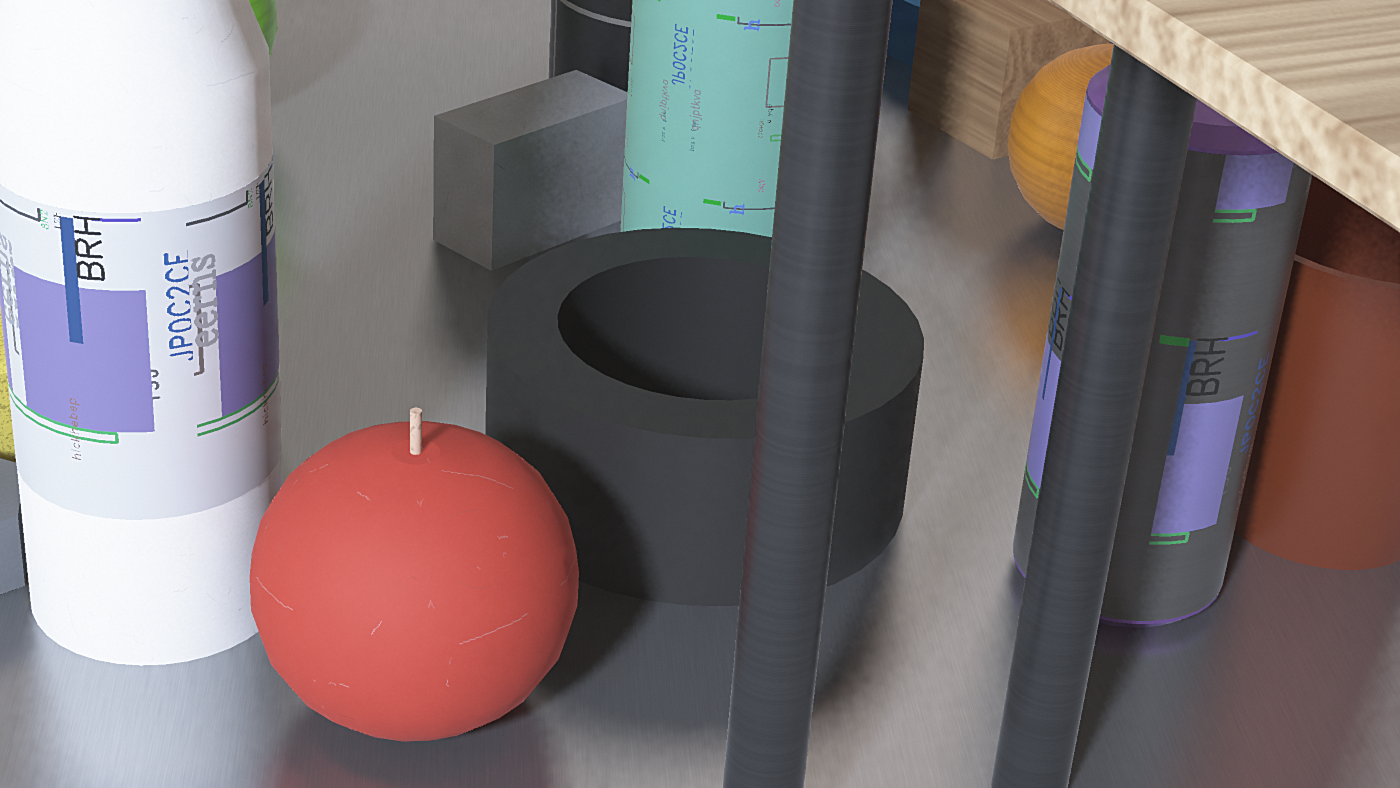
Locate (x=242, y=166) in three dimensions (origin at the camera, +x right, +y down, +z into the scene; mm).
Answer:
(-96, -48, 476)

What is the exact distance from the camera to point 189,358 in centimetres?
48.6

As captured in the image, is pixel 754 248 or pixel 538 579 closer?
pixel 538 579

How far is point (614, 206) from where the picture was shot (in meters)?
0.73

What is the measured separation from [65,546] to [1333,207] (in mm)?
336

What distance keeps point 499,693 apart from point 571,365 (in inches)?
4.07

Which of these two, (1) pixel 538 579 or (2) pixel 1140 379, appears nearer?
(2) pixel 1140 379

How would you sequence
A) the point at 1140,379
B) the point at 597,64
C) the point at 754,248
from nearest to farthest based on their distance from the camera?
the point at 1140,379 < the point at 754,248 < the point at 597,64

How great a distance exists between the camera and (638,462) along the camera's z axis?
53.8cm

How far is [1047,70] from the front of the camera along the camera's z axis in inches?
28.86

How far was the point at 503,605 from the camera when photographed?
1.552 ft

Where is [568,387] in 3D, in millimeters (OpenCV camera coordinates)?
(-32, -2, 548)

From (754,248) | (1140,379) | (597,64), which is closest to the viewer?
(1140,379)

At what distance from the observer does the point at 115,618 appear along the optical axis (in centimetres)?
51.5

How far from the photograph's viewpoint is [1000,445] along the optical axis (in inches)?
24.86

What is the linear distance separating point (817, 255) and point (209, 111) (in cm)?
14.1

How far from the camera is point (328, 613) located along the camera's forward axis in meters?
0.47

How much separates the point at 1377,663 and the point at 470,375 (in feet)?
0.85

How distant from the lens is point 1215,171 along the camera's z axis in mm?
494

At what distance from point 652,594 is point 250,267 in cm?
13.2

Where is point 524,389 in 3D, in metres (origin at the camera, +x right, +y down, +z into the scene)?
(-0.042, -0.001, 0.551)

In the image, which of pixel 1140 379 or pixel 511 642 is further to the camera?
pixel 511 642

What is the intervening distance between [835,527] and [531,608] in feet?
0.35
